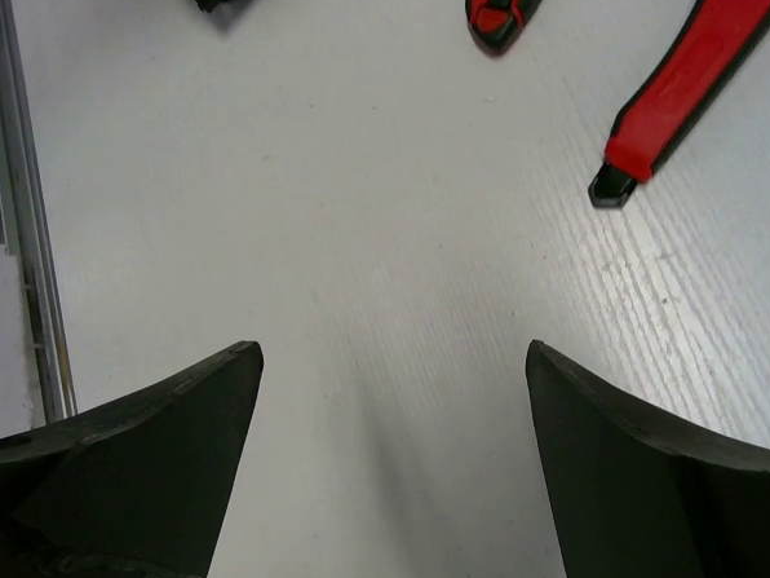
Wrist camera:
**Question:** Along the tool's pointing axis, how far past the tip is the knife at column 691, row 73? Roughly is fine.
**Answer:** 15 centimetres forward.

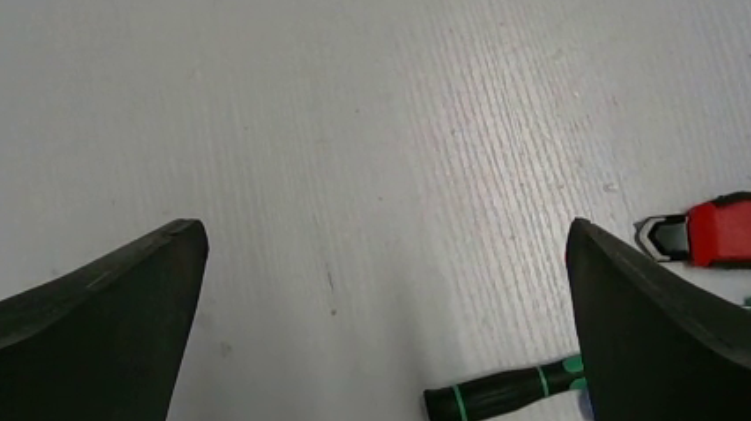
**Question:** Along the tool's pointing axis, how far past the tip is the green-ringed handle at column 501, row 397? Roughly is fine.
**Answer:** 2 centimetres forward.

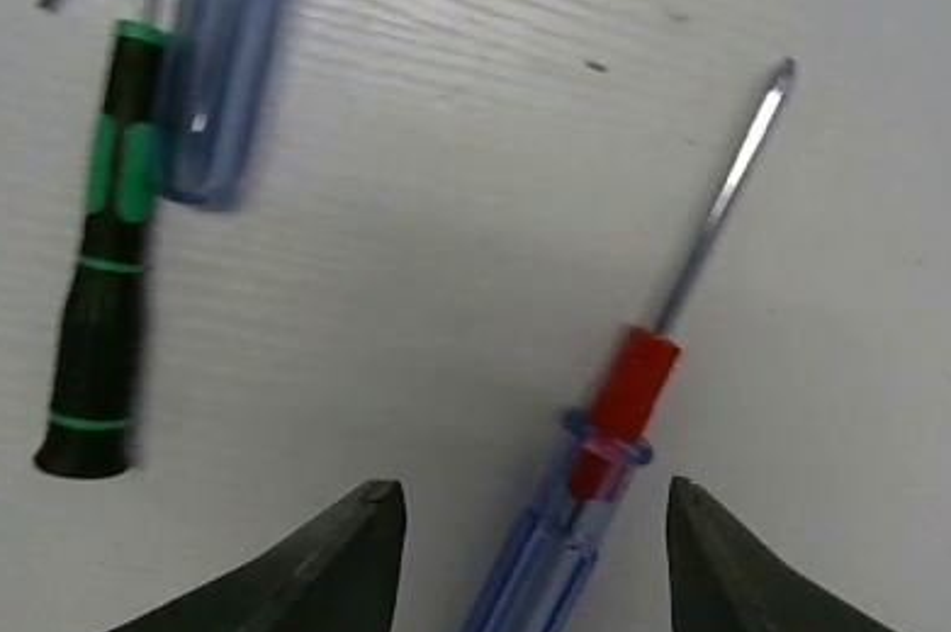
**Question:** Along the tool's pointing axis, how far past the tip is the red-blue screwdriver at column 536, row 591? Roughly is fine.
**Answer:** 3 centimetres forward.

